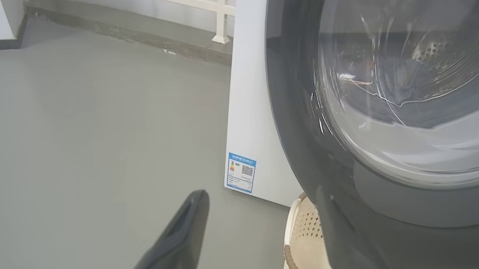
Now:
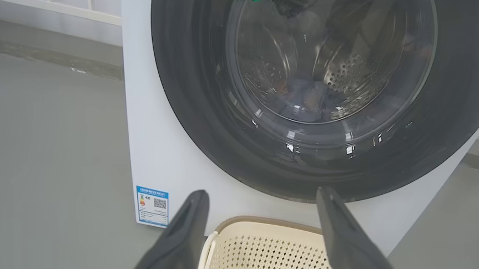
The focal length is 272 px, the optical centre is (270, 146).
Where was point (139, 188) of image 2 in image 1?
[231, 154]
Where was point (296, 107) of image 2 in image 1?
[385, 84]
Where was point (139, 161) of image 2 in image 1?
[232, 130]
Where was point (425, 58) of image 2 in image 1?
out of view
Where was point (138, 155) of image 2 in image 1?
[233, 124]
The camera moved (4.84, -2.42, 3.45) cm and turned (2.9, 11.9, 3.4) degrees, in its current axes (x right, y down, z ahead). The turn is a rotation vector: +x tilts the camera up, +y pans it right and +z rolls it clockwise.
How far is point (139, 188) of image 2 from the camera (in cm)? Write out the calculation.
Match in image 1: (231, 154)
Lens distortion: small
Without the rotation = (231, 154) rotated by (-2.9, -11.9, -3.4) degrees = (171, 173)
Parallax in x = 171 - 139 = 32 px
Pixels from centre = 171 - 270 = -99 px
Depth = (focal length · move right - pixels from centre · move ahead) / parallax = (272 · 4.84 - (-99) · 3.45) / 32 = (1316.48 - (-341.55)) / 32 = 1658.03 / 32 = 51.8 cm
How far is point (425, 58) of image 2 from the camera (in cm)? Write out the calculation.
Match in image 1: out of view, so can't triangulate
Depth ≈ 36.2 cm
